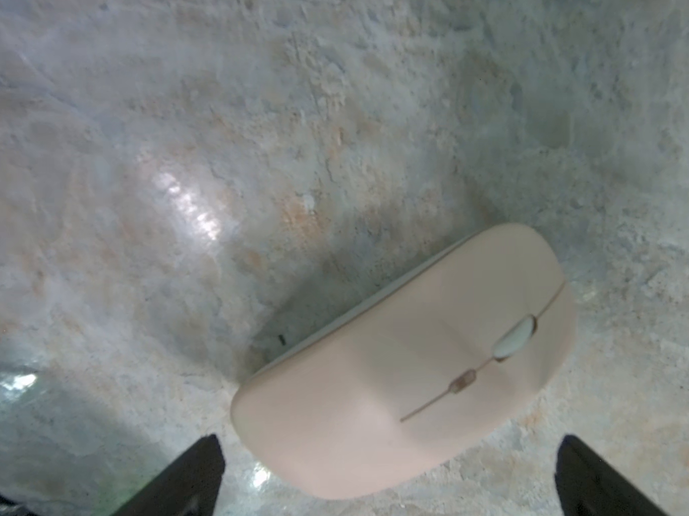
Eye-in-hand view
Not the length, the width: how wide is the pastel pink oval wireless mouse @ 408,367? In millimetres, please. ~55 millimetres
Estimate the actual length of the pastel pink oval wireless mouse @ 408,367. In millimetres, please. ~107 millimetres
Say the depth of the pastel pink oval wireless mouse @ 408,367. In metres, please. ~0.095 metres
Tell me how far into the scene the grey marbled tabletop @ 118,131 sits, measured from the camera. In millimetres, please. ~85 millimetres
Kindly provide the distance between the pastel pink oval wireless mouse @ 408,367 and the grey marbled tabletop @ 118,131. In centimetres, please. ~9.4 centimetres
